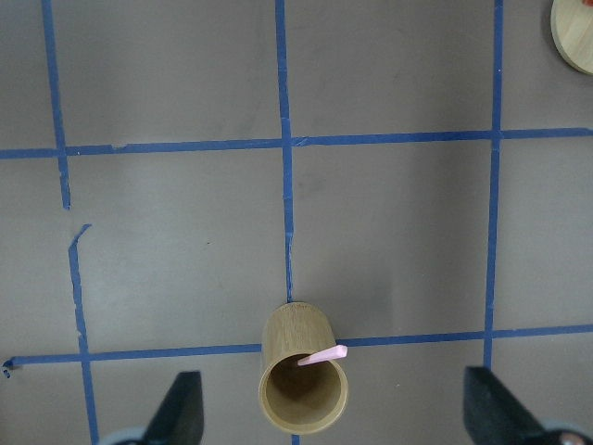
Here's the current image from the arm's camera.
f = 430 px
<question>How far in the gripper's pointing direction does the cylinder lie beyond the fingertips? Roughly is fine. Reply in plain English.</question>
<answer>Still 0.26m.</answer>
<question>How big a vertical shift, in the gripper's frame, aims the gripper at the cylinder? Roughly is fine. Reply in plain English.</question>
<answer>Shift 0.14m down to line up.</answer>
